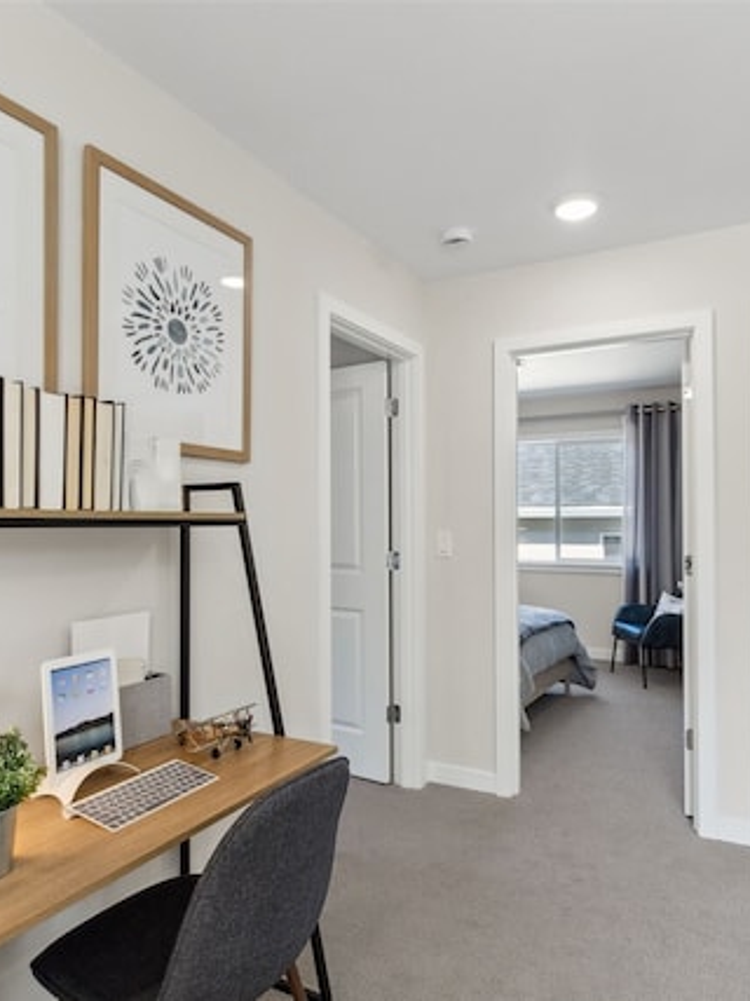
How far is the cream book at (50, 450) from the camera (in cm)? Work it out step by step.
Endpoints: (52, 393), (51, 510)
Real size ≈ 22.1 cm
Size in the image = √((52 − 51)² + (510 − 393)²) = 117 px
Focal length ≈ 730 px
Distance from the camera = focal length × real size / size in the image = 730 × 22.1 / 117 = 137.9 cm
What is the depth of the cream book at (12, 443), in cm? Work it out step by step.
Endpoints: (12, 379), (12, 509)
Real size ≈ 23.4 cm
Size in the image = 509 − 379 = 130 px
Distance from the camera = focal length × real size / size in the image = 730 × 23.4 / 130 = 131.4 cm
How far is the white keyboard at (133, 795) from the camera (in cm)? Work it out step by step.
Endpoints: (68, 813), (216, 776)
Real size ≈ 31.0 cm
Size in the image = √((216 − 68)² + (813 − 776)²) = 153 px
Distance from the camera = focal length × real size / size in the image = 730 × 31.0 / 153 = 147.9 cm
